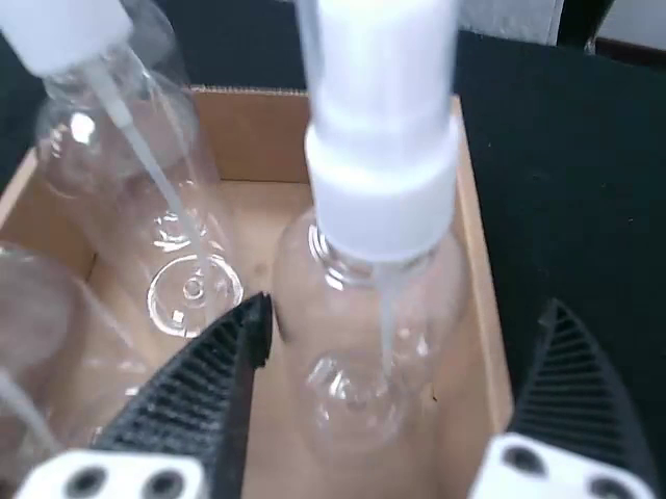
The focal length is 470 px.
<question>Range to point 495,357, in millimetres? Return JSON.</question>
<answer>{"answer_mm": 124}</answer>
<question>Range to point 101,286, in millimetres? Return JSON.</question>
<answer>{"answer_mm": 196}</answer>
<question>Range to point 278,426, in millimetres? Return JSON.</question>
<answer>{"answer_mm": 164}</answer>
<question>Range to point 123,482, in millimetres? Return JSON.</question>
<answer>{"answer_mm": 71}</answer>
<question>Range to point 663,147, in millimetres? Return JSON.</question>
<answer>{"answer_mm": 238}</answer>
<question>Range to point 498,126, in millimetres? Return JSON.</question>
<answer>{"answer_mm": 251}</answer>
